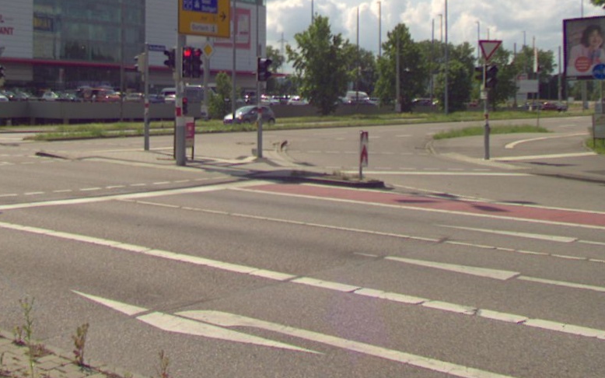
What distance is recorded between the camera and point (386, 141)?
35039 mm

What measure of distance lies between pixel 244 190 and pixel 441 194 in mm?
3894

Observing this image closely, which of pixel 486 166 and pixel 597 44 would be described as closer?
pixel 486 166

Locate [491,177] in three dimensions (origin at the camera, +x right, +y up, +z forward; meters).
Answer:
(4.69, 0.33, 20.54)

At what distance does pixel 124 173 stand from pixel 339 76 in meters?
60.3

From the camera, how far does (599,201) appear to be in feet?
51.1

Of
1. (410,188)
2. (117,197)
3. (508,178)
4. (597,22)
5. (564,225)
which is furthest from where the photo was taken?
(597,22)

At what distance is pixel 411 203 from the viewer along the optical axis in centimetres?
1433

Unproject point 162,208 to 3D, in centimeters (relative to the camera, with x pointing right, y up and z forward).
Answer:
(-220, -31, 1216)

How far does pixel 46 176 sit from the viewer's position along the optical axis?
16.8 m

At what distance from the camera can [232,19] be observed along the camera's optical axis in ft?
71.0

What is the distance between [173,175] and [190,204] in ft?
18.5

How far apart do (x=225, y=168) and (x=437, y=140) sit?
16228 millimetres

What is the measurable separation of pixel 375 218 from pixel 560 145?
21000mm

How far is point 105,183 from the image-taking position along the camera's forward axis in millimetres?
15643

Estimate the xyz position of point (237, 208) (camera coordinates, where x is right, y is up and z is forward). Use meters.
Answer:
(-1.07, -0.31, 12.61)

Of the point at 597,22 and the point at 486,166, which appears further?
the point at 597,22

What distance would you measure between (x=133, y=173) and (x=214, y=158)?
552cm

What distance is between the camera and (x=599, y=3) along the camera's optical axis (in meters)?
26.1

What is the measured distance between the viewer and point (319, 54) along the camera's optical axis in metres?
77.4

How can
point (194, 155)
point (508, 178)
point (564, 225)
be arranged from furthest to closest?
point (194, 155)
point (508, 178)
point (564, 225)

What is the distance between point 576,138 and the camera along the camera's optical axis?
114 ft

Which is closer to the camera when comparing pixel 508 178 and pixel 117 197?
pixel 117 197
